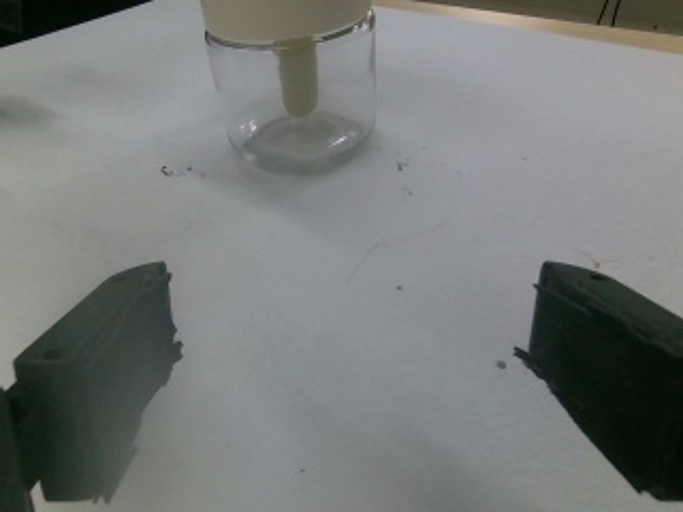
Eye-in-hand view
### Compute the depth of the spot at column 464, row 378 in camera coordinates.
0.152 meters

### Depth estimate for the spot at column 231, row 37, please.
0.203 meters

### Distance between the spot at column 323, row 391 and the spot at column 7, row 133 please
0.305 meters

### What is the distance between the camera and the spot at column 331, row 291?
0.184 meters

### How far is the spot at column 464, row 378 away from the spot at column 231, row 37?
0.171 meters

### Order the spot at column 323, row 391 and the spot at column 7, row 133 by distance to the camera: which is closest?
The spot at column 323, row 391

